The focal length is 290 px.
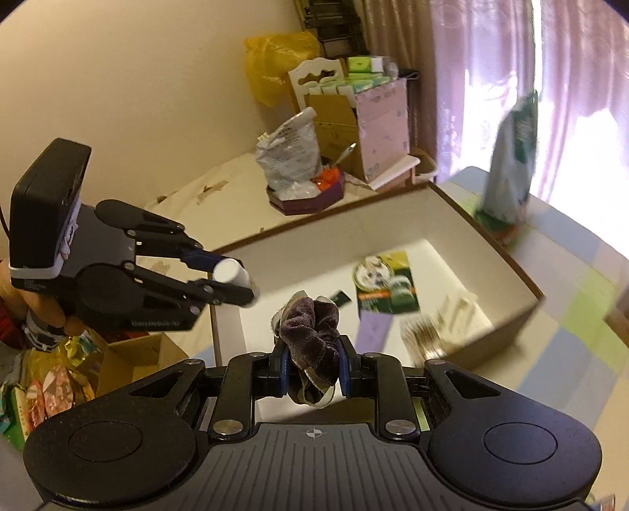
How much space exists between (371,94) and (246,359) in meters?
1.19

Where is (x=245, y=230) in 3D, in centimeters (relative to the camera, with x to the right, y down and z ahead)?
(-25.3, -16.2, 108.9)

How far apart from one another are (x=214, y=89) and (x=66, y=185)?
1501 mm

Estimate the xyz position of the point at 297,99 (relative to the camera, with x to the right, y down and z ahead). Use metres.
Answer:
(-0.066, -0.809, 1.197)

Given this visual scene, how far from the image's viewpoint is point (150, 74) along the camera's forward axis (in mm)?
1039

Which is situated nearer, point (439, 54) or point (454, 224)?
point (454, 224)

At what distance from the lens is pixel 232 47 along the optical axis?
1.16m

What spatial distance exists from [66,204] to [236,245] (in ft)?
0.87

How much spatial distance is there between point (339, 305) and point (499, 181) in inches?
11.57

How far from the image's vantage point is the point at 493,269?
1.050ft

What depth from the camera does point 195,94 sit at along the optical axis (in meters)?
1.23

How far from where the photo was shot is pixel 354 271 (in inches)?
18.51

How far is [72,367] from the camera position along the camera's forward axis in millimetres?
593

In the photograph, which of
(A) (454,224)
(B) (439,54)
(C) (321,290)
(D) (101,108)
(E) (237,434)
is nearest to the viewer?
(E) (237,434)

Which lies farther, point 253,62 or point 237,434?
point 253,62

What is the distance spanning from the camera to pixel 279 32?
121.7 cm

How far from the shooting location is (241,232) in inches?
42.64

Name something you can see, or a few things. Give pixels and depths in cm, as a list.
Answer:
- dark velvet scrunchie [311, 330]: 12.4 cm
- open cardboard box [134, 362]: 71.9 cm
